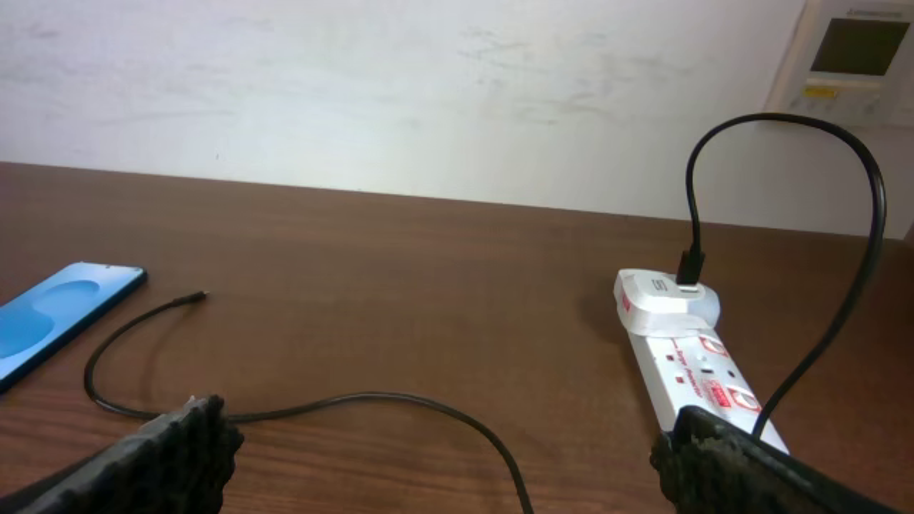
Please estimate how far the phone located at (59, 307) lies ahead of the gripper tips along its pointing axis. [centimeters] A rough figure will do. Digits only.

24

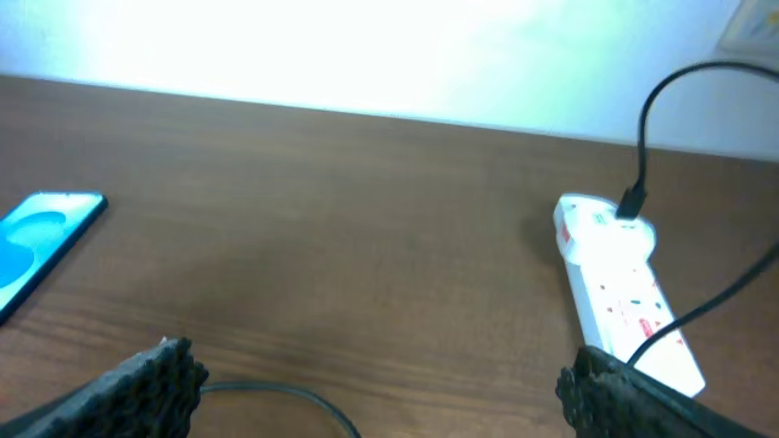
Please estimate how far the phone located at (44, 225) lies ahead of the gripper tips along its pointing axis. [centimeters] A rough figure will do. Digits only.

24

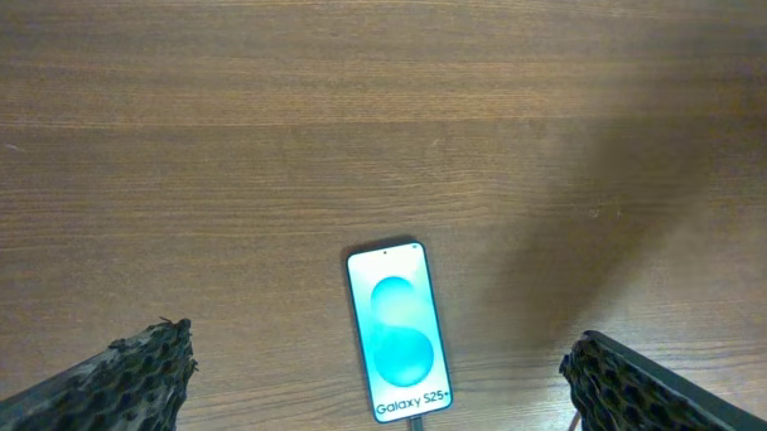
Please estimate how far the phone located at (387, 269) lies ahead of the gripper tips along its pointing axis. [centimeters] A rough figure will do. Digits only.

25

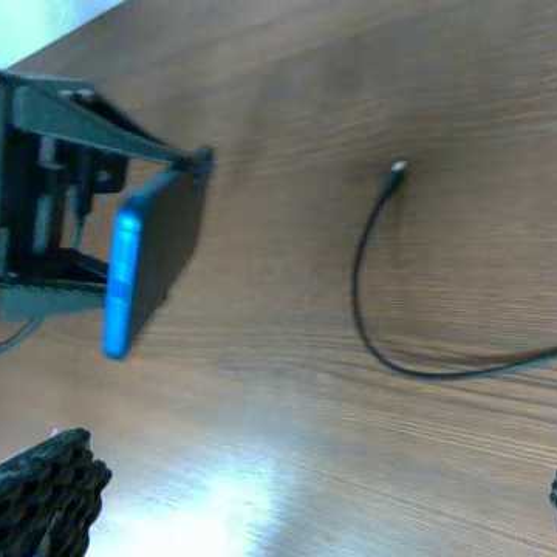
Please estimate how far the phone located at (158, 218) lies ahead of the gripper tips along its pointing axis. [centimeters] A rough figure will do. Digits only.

13

